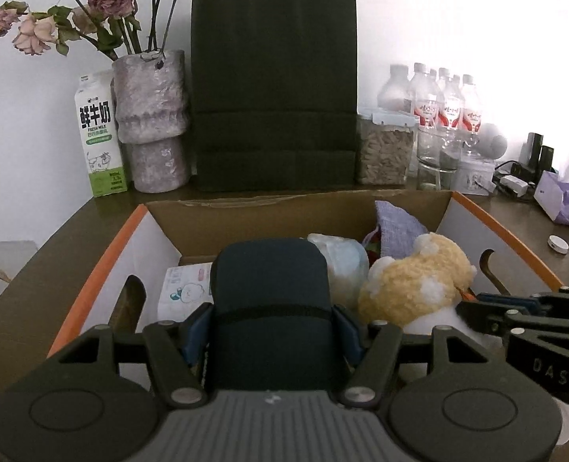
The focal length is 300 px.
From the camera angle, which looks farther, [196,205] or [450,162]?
[450,162]

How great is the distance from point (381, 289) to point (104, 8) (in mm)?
449

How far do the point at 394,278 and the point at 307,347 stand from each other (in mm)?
82

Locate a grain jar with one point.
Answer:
[385, 150]

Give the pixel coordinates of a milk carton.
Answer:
(99,134)

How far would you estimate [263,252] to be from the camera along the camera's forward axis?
0.17 metres

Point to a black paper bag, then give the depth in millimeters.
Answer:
[275,91], 406 millimeters

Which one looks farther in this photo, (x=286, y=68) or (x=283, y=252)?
(x=286, y=68)

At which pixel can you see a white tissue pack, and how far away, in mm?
[186, 292], 194 mm

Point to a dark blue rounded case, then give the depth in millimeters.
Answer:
(271,280), 153 millimeters

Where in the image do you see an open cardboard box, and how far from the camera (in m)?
[99,272], 0.167 m

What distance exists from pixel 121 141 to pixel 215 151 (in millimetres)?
166

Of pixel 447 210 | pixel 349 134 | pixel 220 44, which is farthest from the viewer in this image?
pixel 349 134

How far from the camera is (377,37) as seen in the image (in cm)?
45.8

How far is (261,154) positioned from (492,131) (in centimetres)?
50.0

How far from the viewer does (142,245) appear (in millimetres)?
230

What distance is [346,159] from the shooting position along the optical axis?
0.46m

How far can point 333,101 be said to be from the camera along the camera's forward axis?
1.353 feet

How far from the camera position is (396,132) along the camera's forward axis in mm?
446

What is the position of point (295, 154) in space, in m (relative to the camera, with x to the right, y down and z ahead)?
(0.018, -0.120, 0.452)

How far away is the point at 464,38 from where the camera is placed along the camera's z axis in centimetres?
44.4

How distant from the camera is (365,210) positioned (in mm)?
285

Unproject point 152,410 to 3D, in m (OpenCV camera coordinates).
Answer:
(-0.027, 0.038, 0.049)
